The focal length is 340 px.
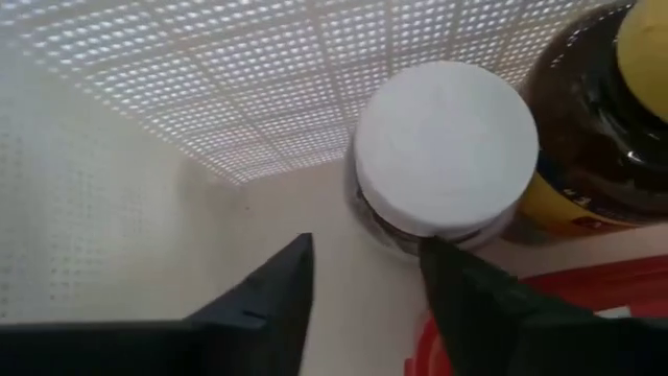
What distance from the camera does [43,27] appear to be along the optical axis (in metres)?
0.09

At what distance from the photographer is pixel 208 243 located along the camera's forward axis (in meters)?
0.19

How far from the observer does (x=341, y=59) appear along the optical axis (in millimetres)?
118

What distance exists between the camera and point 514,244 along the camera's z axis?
7.05 inches

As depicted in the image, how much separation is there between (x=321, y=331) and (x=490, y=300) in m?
0.13

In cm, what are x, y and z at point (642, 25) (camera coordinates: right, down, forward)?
(7.7, -4.2, 8.6)

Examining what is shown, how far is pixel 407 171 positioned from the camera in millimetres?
90

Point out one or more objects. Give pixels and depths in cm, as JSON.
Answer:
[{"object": "white-capped bottle", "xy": [444, 141], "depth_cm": 9.0}, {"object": "amber bottle", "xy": [600, 124], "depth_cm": 9.7}]

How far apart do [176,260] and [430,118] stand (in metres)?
0.13

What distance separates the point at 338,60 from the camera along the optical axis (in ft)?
0.39

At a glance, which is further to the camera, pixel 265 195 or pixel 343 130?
pixel 265 195

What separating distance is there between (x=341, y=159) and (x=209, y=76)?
9.3cm

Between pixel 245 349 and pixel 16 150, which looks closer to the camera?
pixel 245 349

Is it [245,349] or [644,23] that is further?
[644,23]

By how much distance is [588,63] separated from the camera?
9.9 cm

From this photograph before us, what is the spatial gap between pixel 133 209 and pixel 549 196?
0.521 ft

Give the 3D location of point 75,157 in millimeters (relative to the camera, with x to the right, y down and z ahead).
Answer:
(-88, -11, 112)

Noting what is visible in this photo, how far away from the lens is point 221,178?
0.599 ft
